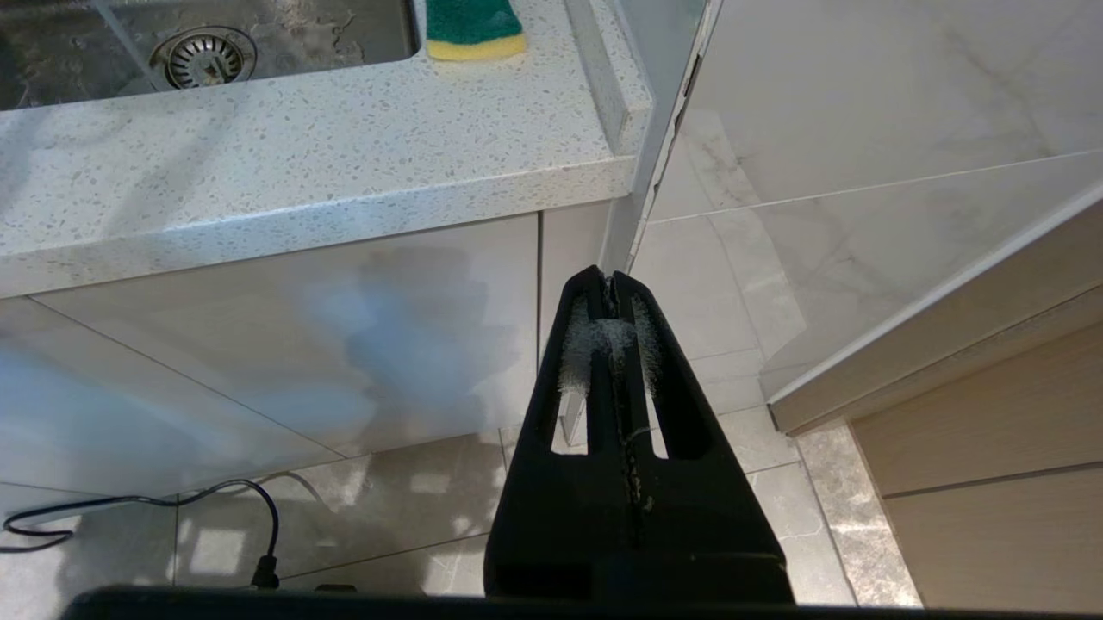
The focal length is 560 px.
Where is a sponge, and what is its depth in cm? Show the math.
Location: (472, 28)
Edge pixels: (426, 30), (521, 30)
Span in pixels = 521 - 426 = 95 px
Actual span ~ 5.7 cm
Depth = focal length * actual span / span in pixels = 560 * 5.7 / 95 = 33.6 cm
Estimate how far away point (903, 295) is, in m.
0.590
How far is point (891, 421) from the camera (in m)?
0.902
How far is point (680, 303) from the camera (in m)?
0.504
